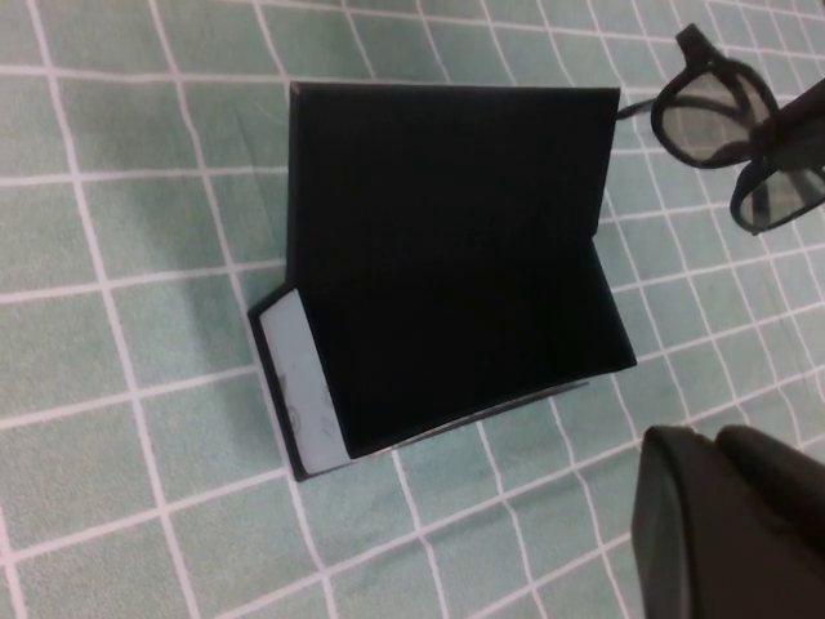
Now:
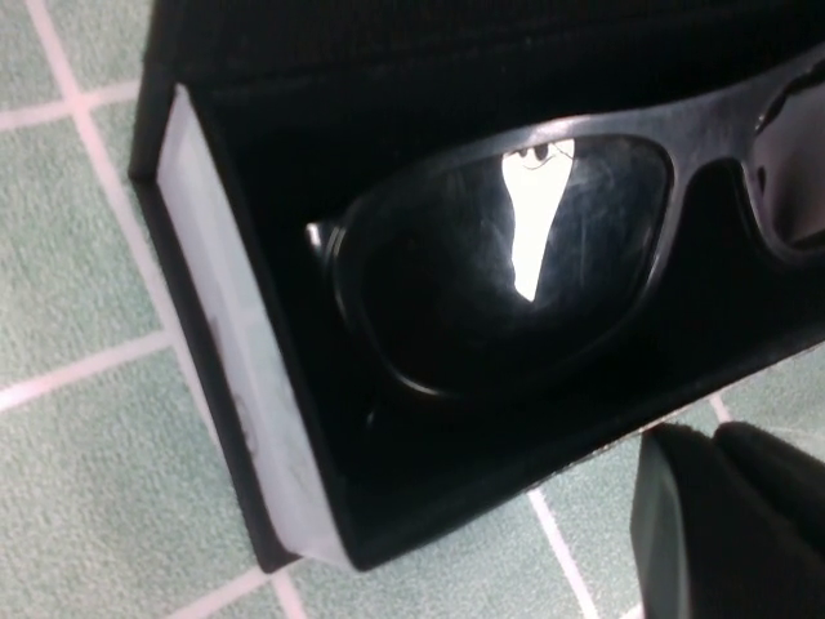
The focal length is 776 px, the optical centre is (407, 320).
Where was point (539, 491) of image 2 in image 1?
[399, 462]
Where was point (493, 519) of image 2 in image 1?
[379, 470]
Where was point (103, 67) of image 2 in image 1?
[243, 255]
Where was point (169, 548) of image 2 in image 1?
[250, 452]
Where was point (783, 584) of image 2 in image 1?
on the gripper
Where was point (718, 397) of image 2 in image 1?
[484, 433]
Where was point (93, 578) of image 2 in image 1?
[222, 458]
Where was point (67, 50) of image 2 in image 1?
[230, 246]
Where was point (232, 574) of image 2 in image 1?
[272, 468]
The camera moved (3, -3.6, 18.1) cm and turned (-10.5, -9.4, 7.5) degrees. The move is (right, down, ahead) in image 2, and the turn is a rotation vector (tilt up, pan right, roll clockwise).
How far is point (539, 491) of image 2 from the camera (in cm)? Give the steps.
Match in image 1: (399, 462)
Lens distortion: small
Without the rotation = (399, 462) rotated by (10.5, 9.4, -7.5) degrees = (536, 311)
Disparity in y = 311 - 491 = -180 px
Pixels from centre = 311 - 320 = -9 px
Depth = (focal length * move down - pixels from centre * move ahead) / disparity = (776 * (-3.6) - (-9) * 18.1) / (-180) = (-2793.6 - (-162.9)) / (-180) = -2630.7 / (-180) = 14.6 cm
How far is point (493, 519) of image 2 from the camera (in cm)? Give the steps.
Match in image 1: (379, 470)
Lens distortion: small
Without the rotation = (379, 470) rotated by (10.5, 9.4, -7.5) degrees = (517, 321)
Disparity in y = 321 - 519 = -198 px
Pixels from centre = 321 - 320 = 1 px
Depth = (focal length * move down - pixels from centre * move ahead) / disparity = (776 * (-3.6) - 1 * 18.1) / (-198) = (-2793.6 - 18.1) / (-198) = -2811.7 / (-198) = 14.2 cm
